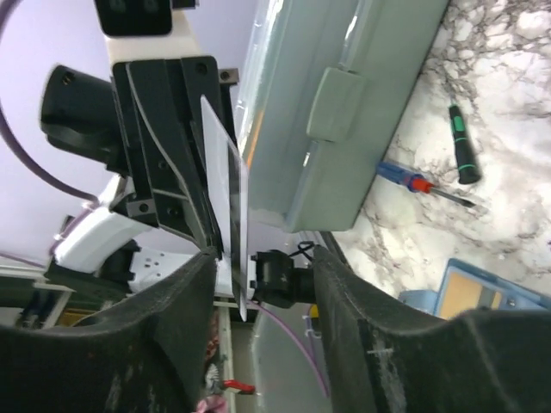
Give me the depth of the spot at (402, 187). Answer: 18.0 in.
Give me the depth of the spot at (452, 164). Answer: 14.7 in.
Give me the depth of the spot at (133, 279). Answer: 19.9 in.
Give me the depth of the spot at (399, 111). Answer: 18.6 in.
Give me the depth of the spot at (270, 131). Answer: 18.2 in.
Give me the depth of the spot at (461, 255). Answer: 13.4 in.
